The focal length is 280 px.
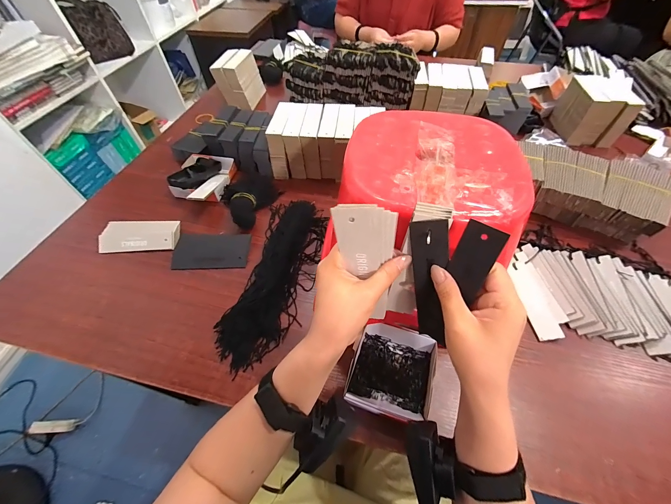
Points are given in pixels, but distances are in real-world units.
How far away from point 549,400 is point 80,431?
53.79 inches

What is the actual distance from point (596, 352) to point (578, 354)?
0.093ft

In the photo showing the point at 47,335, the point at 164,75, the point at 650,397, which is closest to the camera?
the point at 650,397

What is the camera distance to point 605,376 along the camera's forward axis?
37.5cm

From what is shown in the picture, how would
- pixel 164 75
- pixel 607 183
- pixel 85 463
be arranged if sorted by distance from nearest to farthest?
1. pixel 607 183
2. pixel 85 463
3. pixel 164 75

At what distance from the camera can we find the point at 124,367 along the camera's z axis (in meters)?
0.384

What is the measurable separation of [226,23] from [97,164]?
137.6cm

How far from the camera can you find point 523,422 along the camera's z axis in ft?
1.146

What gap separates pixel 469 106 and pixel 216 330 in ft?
2.413

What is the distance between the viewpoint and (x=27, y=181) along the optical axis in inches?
41.00

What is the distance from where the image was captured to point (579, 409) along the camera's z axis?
353mm

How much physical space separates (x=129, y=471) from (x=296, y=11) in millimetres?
2719

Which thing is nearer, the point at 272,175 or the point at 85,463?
the point at 272,175

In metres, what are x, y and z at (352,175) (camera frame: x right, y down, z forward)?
(0.018, -0.078, 0.289)

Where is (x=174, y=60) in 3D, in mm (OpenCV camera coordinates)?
(-1062, -1258, 1858)

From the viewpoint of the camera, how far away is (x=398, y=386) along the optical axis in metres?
0.368

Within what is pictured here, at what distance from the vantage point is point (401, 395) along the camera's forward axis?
14.14 inches

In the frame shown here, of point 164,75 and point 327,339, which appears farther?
point 164,75

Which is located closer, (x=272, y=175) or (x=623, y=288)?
(x=623, y=288)

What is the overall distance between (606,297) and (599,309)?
2.7 cm

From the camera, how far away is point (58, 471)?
0.906 metres

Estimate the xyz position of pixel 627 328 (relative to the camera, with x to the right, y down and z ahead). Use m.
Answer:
(0.408, 0.107, 0.395)

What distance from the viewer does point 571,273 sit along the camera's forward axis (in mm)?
447
